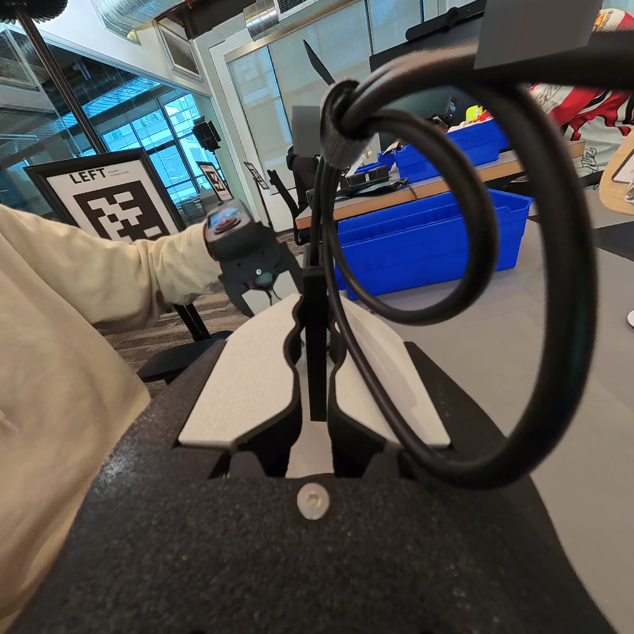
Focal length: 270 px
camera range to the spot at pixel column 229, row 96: 4416 millimeters
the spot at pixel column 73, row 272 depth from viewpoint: 406 millimeters
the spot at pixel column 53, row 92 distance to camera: 3006 millimeters
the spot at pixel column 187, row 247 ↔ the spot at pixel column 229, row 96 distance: 5496 millimeters
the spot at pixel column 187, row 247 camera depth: 414 millimeters
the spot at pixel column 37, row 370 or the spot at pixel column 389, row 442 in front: the spot at pixel column 389, row 442
